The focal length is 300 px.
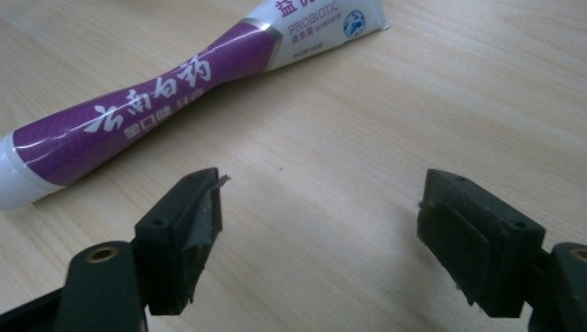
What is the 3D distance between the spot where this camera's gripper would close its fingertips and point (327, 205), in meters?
0.01

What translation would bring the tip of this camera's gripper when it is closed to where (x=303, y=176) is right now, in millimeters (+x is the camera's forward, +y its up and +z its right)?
(17, 2, -4)

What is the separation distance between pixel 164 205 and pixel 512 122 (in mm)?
142

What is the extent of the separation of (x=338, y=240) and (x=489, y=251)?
2.35 inches

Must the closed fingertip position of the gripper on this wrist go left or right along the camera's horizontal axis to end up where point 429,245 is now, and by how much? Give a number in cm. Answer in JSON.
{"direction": "right", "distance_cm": 3.1}

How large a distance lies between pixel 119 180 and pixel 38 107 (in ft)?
0.26

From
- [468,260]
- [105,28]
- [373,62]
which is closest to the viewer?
[468,260]

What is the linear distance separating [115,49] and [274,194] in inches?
5.51

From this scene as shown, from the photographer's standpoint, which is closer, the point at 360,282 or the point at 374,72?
the point at 360,282

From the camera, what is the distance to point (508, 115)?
131 mm

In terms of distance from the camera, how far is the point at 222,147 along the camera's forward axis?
0.463ft

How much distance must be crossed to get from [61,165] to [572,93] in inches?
8.53

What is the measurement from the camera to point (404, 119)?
136mm

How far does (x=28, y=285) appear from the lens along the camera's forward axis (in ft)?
0.40

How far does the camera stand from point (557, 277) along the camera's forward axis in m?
0.06

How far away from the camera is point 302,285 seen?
111 mm

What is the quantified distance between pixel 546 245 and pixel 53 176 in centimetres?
18.7

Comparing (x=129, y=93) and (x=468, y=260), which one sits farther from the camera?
(x=129, y=93)

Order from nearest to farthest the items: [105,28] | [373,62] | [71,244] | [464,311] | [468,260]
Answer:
[468,260], [464,311], [71,244], [373,62], [105,28]

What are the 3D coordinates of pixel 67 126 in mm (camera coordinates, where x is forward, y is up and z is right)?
(114, 15, -86)

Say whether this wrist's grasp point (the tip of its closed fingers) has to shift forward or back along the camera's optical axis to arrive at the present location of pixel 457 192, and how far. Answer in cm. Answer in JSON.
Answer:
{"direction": "back", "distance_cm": 3.8}

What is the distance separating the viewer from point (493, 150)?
125 millimetres

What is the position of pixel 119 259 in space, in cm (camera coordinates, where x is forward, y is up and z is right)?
(5.9, -1.8, -3.4)

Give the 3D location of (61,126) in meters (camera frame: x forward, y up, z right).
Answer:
(0.114, 0.015, -0.088)

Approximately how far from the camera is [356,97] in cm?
14.4

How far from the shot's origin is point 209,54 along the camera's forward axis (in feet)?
0.40
